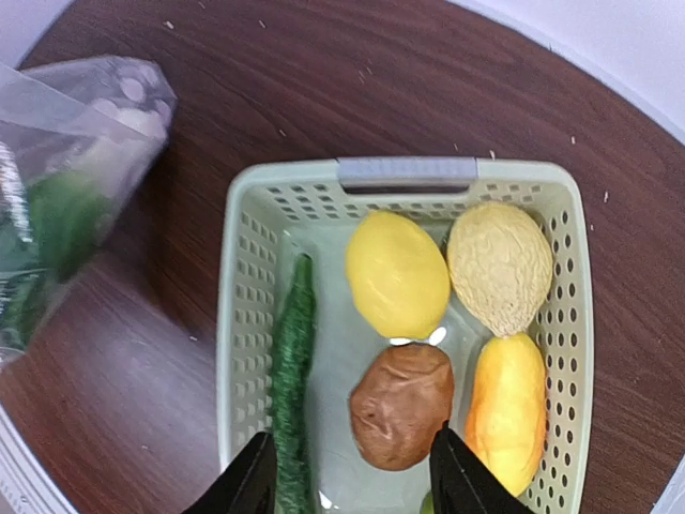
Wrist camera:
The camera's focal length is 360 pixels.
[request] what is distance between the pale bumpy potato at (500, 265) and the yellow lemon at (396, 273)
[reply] 6.1cm.
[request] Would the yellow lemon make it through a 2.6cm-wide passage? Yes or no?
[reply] No.
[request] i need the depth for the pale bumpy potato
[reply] 19.4cm.
